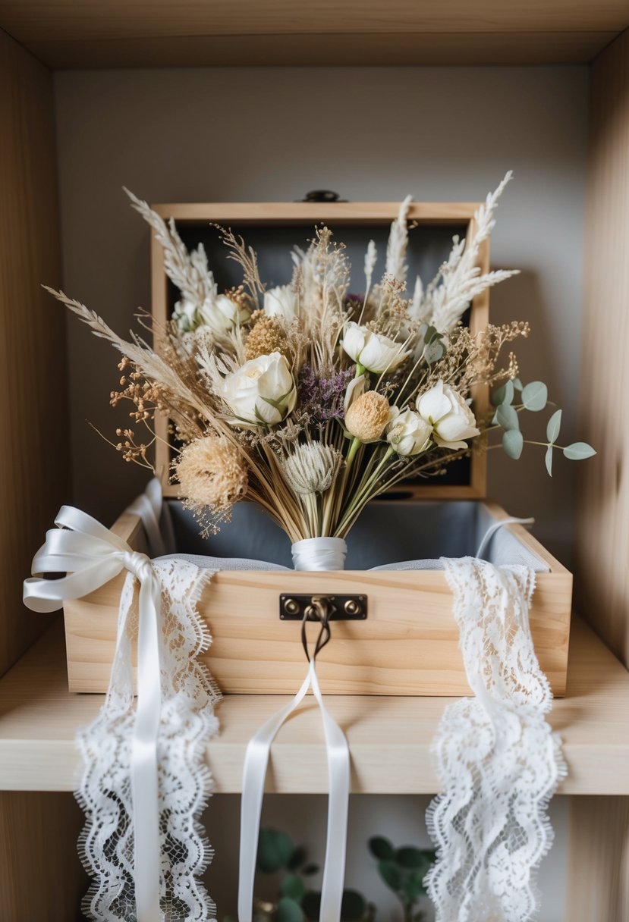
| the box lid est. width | 29.9 cm |
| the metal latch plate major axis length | 5.4 cm |
